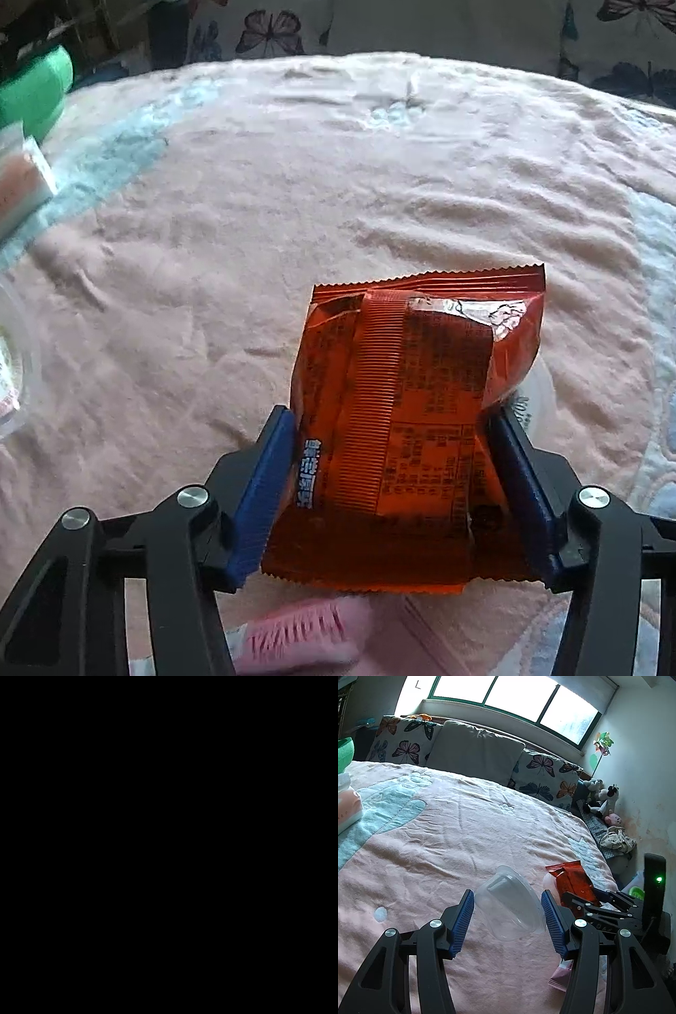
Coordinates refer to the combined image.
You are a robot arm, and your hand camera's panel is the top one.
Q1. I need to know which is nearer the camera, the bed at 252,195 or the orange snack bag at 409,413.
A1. The orange snack bag.

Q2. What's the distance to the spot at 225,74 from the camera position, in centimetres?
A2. 42.0 centimetres.

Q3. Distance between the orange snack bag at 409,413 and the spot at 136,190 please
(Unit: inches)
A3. 11.4 inches.

